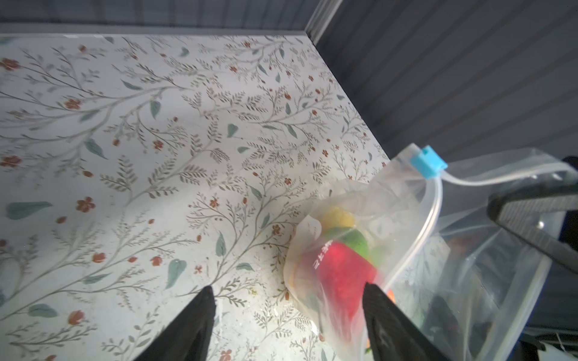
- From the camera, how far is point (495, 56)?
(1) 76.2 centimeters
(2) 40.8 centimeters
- 2
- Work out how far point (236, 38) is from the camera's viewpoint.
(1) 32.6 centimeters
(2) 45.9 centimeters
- 2
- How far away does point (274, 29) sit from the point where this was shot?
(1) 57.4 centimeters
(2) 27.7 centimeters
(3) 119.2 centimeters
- 1
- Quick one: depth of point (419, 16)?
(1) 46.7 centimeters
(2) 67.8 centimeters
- 1
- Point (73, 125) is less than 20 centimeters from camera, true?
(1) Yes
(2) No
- 2
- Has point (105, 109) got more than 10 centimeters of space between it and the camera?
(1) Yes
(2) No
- 1
